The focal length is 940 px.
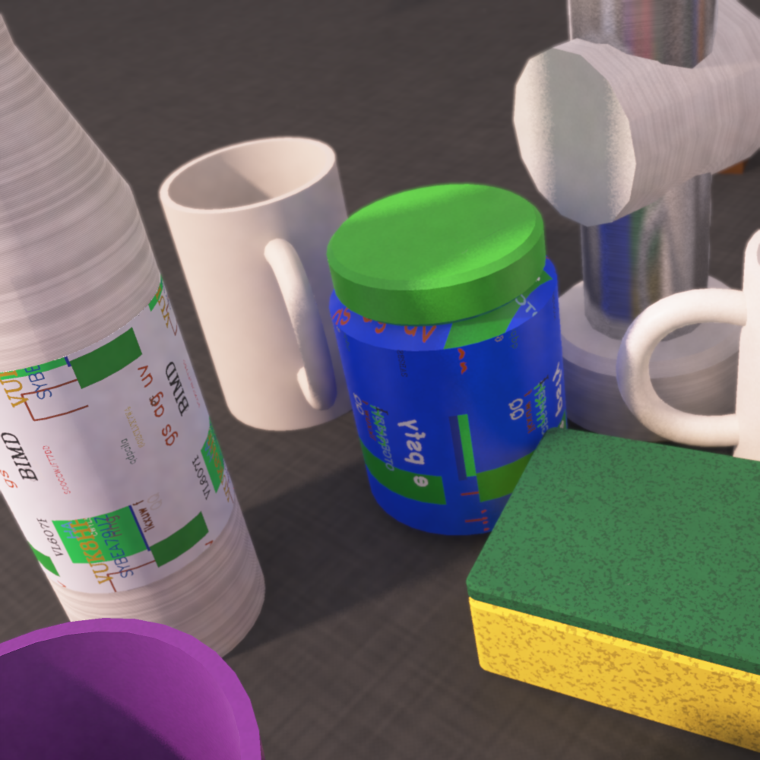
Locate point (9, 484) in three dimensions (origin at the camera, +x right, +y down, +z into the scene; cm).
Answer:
(-9.6, 2.7, 24.4)

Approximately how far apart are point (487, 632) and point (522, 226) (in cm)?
11.4

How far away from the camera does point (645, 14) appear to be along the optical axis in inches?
10.29

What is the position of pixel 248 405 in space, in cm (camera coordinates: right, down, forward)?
(-5.2, 1.0, 37.4)

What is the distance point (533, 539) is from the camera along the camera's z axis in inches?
10.05

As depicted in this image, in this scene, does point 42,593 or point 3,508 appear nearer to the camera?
point 42,593

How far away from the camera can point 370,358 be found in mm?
274

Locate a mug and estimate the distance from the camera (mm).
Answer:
(688, 313), 275 mm

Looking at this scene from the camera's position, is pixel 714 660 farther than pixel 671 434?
No

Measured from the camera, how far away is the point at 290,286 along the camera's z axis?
309 millimetres

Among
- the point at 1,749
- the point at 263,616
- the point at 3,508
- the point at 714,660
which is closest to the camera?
the point at 1,749

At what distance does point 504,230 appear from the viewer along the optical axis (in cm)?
27.1

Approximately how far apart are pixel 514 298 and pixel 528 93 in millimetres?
73

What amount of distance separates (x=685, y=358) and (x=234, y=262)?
0.517 ft

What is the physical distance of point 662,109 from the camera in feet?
0.872

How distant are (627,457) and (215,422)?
0.180 meters

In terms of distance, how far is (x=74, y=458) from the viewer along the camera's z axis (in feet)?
0.766

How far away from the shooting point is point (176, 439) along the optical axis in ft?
0.818
